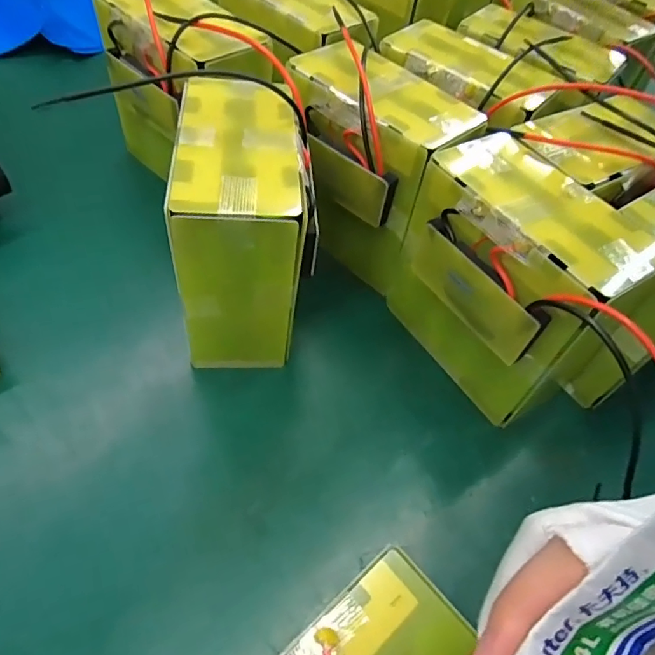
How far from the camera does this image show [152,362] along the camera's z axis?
373 millimetres

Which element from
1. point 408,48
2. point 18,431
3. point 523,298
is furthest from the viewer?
point 408,48

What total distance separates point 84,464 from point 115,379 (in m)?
0.07

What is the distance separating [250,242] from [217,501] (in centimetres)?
16.5

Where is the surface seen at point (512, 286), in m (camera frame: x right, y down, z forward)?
(0.110, -0.024, 0.295)

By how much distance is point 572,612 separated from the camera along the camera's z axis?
5.64 inches

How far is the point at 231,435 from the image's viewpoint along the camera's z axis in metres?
0.34

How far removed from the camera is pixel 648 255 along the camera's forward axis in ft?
0.91

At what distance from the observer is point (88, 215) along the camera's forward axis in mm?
457

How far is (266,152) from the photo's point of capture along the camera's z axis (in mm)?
294

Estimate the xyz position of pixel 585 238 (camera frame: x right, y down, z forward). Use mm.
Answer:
(145, -50, 280)

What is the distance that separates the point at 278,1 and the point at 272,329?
0.981ft

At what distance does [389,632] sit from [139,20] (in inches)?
17.04

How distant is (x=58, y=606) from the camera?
265 millimetres

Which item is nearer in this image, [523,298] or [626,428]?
[523,298]

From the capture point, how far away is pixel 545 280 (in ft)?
0.90

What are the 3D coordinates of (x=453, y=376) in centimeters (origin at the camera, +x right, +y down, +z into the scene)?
(9.9, 3.9, 39.1)

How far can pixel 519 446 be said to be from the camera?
357 mm

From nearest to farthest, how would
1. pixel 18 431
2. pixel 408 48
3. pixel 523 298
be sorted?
pixel 523 298 → pixel 18 431 → pixel 408 48

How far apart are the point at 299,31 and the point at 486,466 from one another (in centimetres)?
37.2

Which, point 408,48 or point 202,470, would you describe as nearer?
point 202,470

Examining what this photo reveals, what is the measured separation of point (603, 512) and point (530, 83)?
35.5cm

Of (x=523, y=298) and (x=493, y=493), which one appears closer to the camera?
(x=523, y=298)
